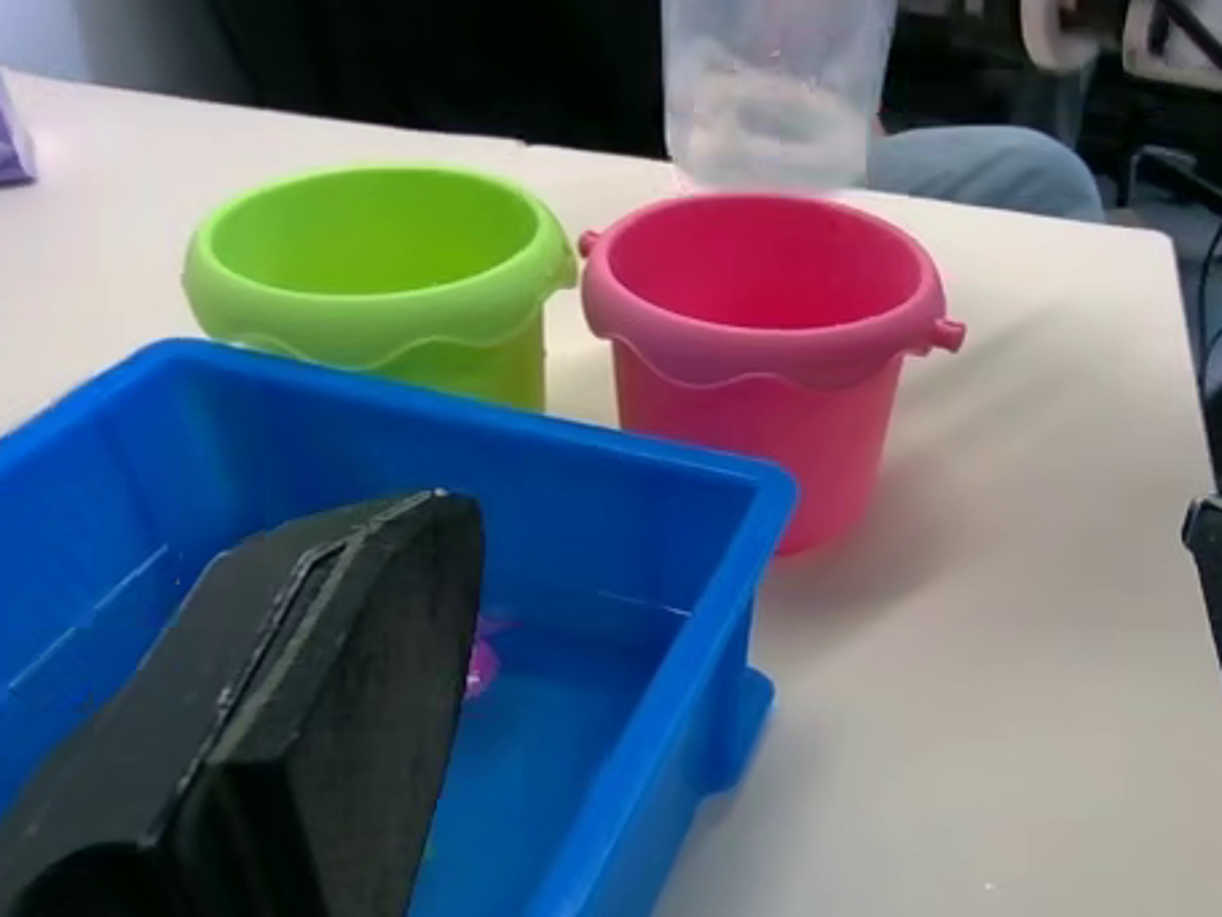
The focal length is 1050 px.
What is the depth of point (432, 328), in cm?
31.9
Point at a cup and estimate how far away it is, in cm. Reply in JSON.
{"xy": [462, 237], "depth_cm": 39.2}
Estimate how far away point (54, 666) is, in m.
0.274
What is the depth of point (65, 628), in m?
0.278
